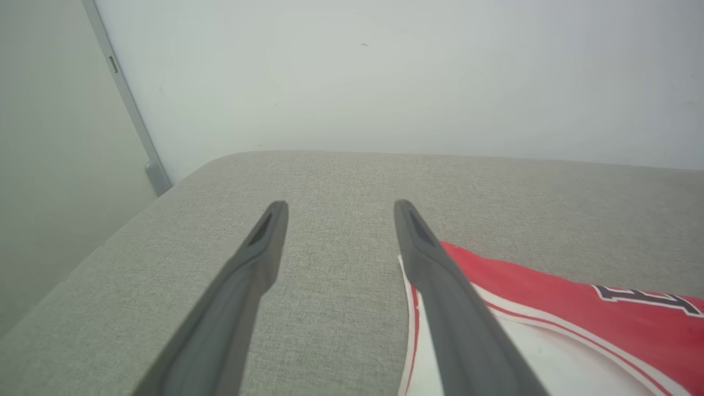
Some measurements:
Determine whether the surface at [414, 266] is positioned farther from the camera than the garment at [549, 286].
no
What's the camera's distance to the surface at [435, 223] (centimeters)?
30 cm
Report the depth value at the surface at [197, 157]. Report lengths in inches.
31 in
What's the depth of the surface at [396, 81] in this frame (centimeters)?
57 cm
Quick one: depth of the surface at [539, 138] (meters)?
0.57 m
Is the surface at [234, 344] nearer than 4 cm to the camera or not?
no
